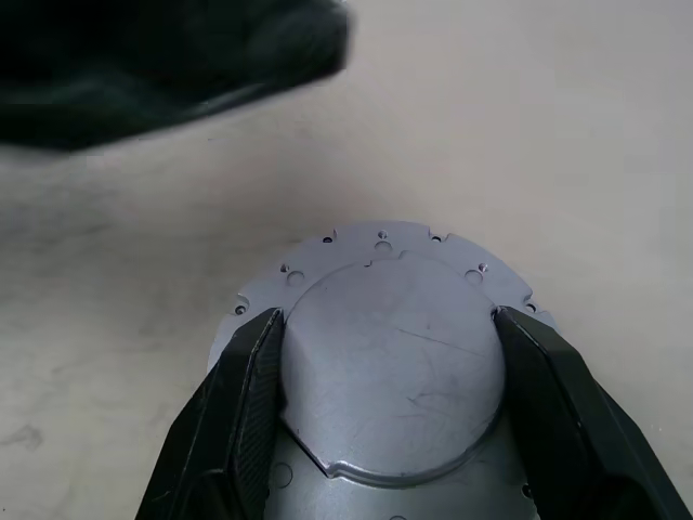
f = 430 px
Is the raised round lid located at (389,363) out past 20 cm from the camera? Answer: nope
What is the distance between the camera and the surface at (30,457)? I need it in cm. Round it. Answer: From the lens, the surface at (30,457) is about 12 cm away.
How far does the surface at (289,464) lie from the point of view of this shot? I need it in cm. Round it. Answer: The z-distance from the camera to the surface at (289,464) is 9 cm.
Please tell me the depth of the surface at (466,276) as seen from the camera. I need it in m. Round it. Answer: The surface at (466,276) is at a depth of 0.11 m.
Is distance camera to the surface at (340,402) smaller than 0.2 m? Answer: yep
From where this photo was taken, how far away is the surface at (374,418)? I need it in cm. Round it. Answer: The depth of the surface at (374,418) is 9 cm.
